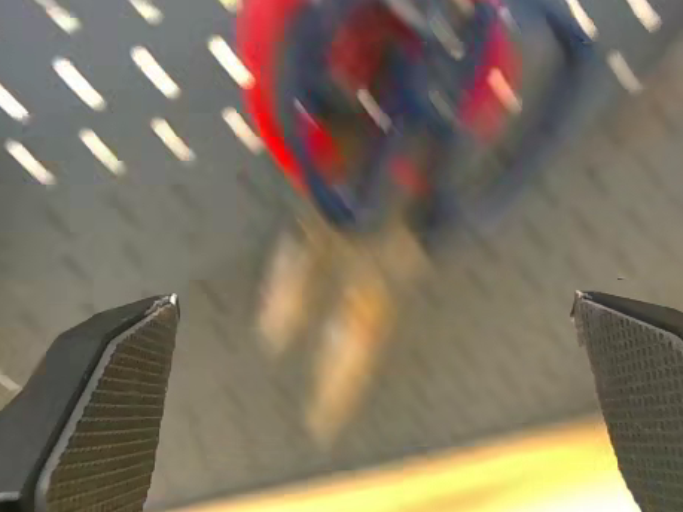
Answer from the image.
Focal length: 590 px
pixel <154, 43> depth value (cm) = 16.7
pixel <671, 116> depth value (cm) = 21.1
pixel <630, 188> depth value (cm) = 22.8
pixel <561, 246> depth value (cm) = 24.0
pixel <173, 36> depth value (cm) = 16.7
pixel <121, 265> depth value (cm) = 20.6
